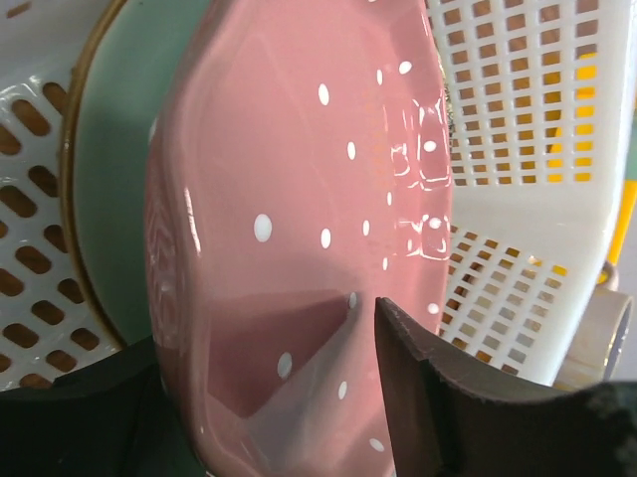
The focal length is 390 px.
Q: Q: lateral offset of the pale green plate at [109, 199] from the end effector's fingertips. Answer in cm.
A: Maybe 6.3 cm to the left.
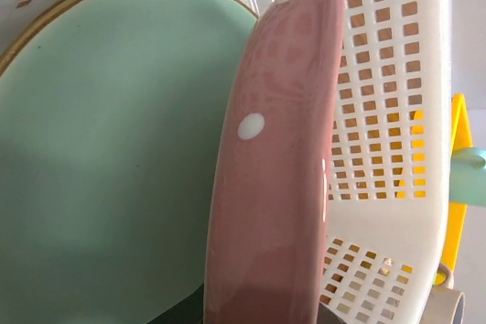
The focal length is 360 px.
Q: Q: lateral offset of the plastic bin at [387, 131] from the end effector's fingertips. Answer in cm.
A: Maybe 8.2 cm to the right.
